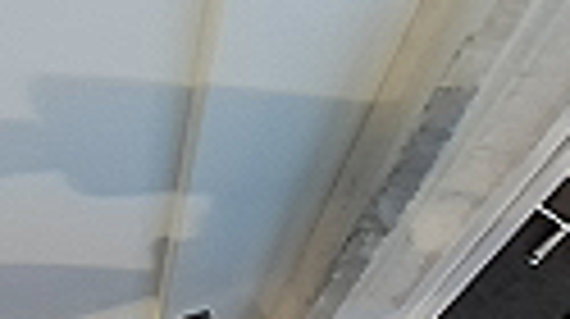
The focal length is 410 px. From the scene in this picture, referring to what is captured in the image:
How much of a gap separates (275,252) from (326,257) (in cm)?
2.2

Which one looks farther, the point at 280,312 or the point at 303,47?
the point at 280,312

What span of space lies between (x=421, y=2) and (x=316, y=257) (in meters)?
0.11

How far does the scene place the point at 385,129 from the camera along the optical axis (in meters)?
0.14

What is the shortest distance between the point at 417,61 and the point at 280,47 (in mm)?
46

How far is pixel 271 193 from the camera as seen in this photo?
14.8 cm

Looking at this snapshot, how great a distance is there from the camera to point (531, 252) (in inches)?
70.05

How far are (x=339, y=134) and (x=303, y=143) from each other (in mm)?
15

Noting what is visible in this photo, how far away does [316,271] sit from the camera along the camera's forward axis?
0.19 m

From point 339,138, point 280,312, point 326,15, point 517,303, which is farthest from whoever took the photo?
point 517,303

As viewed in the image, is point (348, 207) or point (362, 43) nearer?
point (362, 43)

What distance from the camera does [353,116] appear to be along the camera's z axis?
0.14 meters

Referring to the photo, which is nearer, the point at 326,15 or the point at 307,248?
the point at 326,15

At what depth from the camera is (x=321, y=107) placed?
0.13 m

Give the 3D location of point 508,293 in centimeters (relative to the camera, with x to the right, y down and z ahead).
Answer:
(81.9, 49.6, 155.8)

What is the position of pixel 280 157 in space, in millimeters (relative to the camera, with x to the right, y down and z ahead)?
(-2, -1, 136)

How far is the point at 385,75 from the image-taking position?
0.14 m

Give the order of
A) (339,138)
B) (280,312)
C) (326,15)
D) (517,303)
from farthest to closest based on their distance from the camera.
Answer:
1. (517,303)
2. (280,312)
3. (339,138)
4. (326,15)

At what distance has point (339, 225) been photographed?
0.17 m

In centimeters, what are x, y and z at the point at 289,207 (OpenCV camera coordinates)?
(0.2, 1.9, 16.0)

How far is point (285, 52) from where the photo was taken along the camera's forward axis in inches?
4.27

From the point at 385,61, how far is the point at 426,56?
0.50 inches

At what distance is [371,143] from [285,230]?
0.05 m
